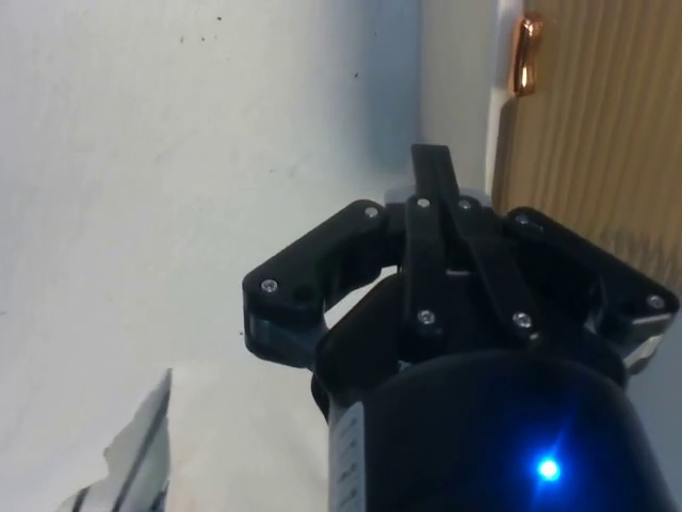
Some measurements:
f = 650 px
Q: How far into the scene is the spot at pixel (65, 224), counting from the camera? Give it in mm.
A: 473 mm from the camera.
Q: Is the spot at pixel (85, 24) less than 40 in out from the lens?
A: yep
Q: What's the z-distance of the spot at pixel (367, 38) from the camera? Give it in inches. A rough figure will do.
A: Around 19 in.
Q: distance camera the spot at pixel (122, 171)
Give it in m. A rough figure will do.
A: 0.46 m, roughly.
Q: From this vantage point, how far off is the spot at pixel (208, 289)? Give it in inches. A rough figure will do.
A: Estimated at 22 in.
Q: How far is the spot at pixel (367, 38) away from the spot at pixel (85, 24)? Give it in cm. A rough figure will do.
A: Close to 19 cm.
